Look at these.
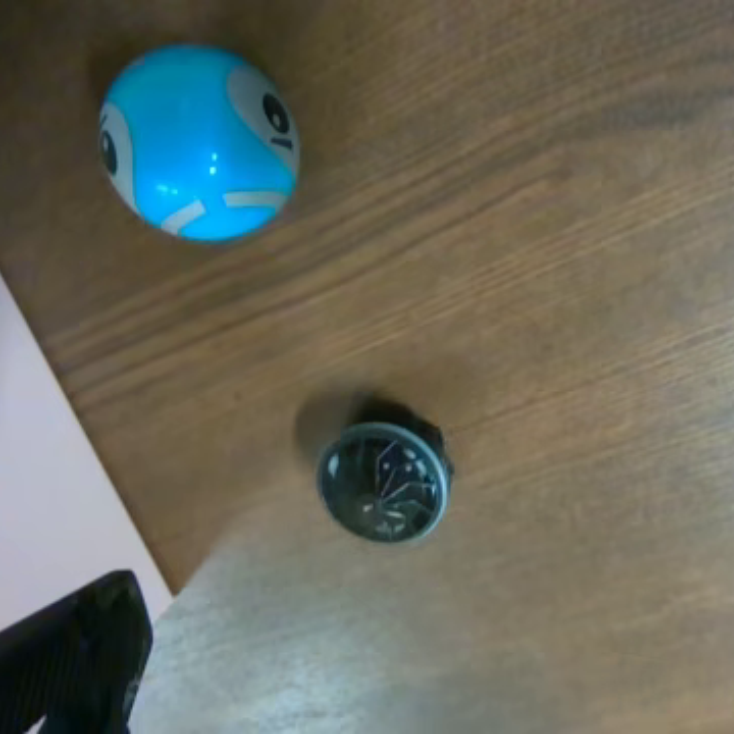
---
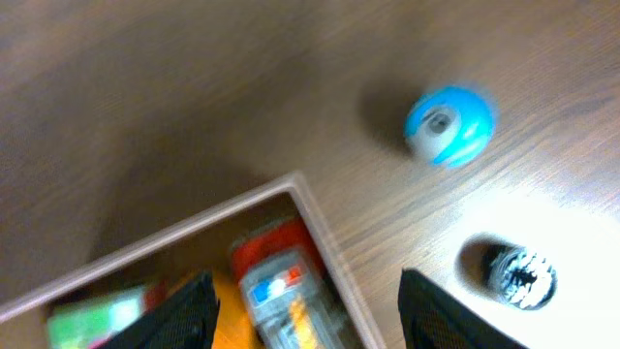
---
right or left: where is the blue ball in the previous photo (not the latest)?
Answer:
left
